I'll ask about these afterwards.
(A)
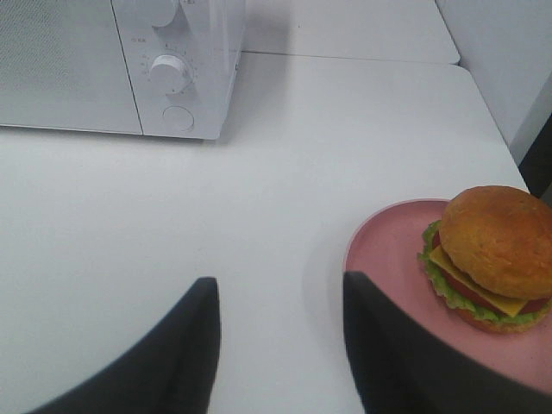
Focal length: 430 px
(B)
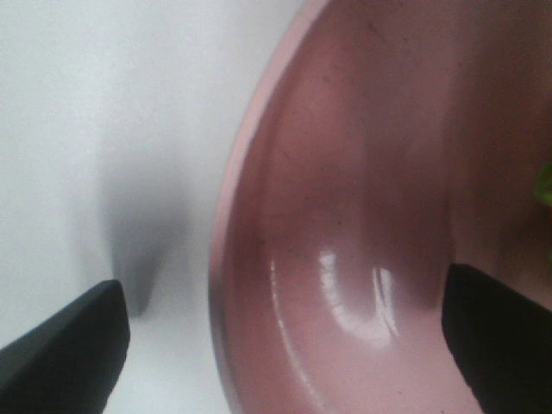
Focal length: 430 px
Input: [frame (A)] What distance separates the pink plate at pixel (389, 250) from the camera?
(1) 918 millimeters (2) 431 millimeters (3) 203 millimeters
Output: 2
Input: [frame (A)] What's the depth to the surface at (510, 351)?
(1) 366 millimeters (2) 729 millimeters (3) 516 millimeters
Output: 1
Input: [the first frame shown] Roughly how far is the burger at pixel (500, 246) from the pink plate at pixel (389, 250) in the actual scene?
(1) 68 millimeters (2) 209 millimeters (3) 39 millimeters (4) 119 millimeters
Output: 4
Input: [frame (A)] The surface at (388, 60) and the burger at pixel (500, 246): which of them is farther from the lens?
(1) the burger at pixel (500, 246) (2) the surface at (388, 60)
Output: 2
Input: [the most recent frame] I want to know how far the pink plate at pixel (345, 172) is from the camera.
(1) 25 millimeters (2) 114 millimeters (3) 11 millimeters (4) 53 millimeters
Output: 2
